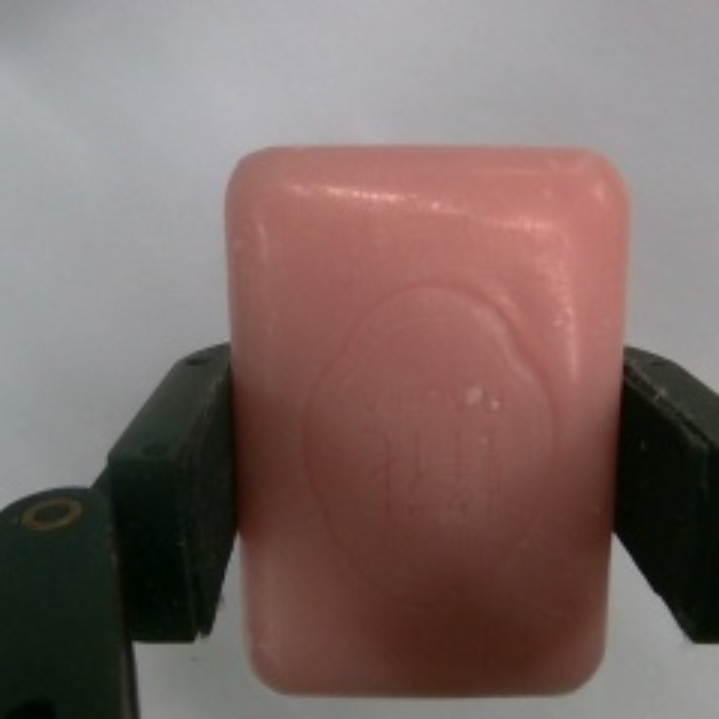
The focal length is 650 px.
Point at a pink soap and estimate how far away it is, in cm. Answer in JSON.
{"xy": [426, 259], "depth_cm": 7.3}
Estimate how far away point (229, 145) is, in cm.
14.8
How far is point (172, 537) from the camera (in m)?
0.066
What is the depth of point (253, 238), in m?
0.074
